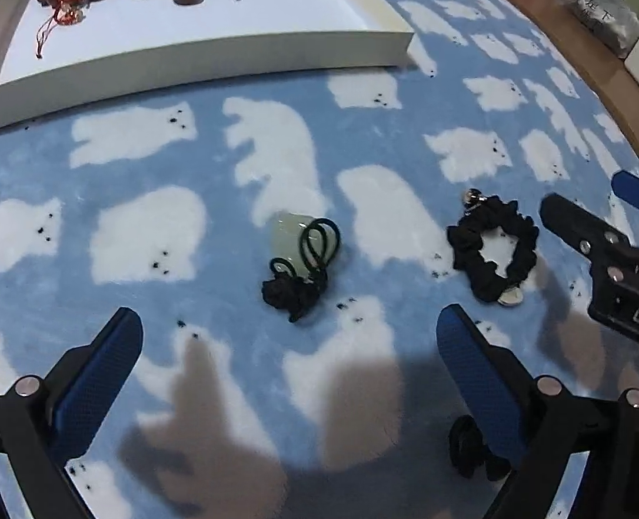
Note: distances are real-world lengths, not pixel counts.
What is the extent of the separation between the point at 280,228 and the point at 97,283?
0.302 ft

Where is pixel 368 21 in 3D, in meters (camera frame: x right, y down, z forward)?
(0.047, -0.202, 0.264)

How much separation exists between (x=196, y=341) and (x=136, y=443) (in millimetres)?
53

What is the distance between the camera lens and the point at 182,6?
23.0 centimetres

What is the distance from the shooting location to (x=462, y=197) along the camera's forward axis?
0.700 ft

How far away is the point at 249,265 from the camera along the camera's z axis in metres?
0.165

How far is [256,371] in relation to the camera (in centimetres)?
14.7

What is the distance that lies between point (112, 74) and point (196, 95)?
0.181ft

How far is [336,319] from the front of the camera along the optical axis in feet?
0.541

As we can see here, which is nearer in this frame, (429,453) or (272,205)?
(429,453)

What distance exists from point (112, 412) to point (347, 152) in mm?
183

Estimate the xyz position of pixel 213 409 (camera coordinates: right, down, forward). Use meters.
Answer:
(-0.042, 0.063, 0.136)

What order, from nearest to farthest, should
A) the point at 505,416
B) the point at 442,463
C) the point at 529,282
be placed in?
1. the point at 505,416
2. the point at 442,463
3. the point at 529,282

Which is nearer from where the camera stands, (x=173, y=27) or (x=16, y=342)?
(x=16, y=342)

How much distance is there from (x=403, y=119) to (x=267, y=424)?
0.661 ft

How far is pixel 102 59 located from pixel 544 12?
74.1 cm

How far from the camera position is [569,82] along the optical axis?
13.33 inches

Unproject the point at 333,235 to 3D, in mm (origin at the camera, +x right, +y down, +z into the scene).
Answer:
(7, -12, 177)

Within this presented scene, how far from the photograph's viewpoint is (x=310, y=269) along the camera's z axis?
0.159 m

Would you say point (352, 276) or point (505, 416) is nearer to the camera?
point (505, 416)

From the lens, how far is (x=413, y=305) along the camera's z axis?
0.177 m

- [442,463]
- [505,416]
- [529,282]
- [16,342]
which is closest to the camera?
[505,416]

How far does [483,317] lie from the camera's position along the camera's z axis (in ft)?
0.601
